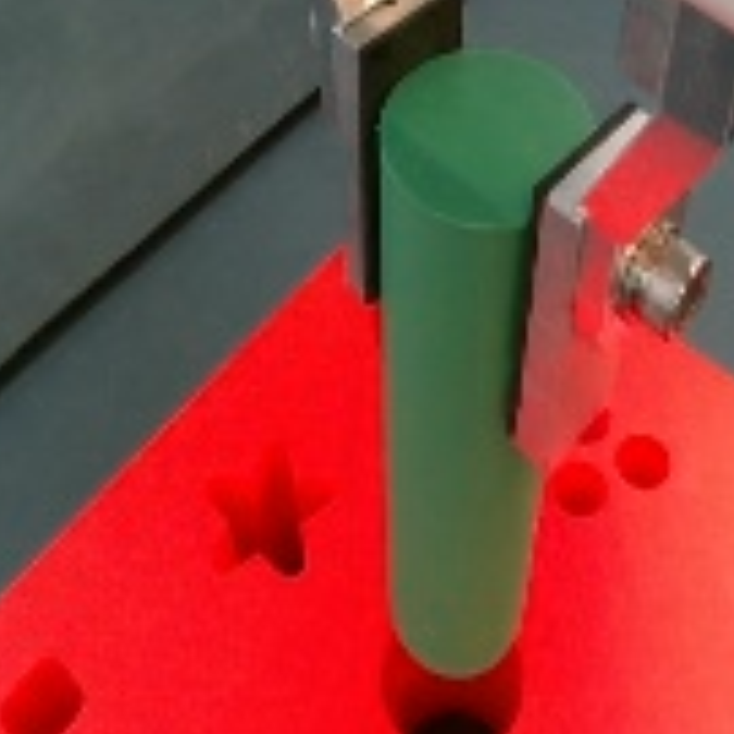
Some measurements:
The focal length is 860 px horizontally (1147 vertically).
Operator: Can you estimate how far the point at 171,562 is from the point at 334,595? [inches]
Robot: 1.8 in.
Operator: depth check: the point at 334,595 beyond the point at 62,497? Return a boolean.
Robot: False
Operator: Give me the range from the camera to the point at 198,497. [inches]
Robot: 9.6 in.
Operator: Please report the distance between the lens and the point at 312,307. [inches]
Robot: 11.1 in.
